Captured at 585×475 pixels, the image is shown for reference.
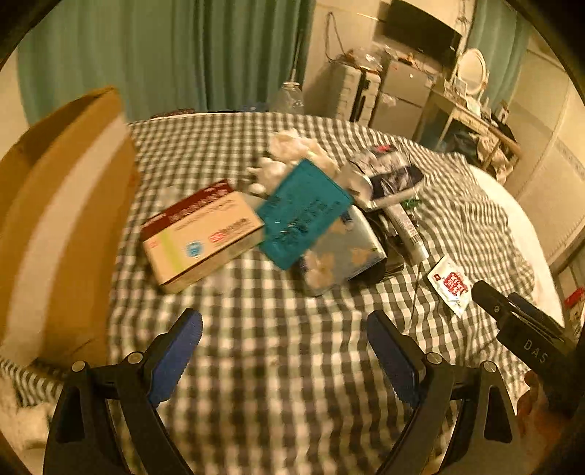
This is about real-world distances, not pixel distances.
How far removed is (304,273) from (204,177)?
177 mm

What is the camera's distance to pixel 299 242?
0.668 ft

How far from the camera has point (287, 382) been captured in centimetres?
14.9

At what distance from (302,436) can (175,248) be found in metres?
0.181

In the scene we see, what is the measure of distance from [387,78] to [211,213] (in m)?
1.614

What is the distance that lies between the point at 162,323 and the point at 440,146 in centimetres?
206.5

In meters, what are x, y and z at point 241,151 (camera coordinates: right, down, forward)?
(-0.062, -0.144, 0.303)

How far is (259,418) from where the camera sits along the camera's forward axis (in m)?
0.128

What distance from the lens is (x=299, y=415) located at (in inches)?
5.22

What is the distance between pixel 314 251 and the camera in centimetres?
19.6

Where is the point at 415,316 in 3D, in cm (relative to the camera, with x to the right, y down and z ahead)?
(12.8, 6.5, 18.5)

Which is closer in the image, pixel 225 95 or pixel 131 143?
pixel 131 143

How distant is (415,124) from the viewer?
1.322 m

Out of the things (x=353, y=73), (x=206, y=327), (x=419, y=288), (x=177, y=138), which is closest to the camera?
(x=206, y=327)

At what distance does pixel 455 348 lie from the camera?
0.549 feet

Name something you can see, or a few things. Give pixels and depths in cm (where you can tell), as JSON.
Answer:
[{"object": "large brown corrugated cardboard box", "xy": [61, 219]}, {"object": "dark red band", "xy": [190, 207]}, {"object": "teal rectangular box", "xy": [303, 212], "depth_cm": 20.2}]

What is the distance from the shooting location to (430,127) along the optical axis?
143.4 cm

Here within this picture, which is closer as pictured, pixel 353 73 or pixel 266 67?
pixel 353 73
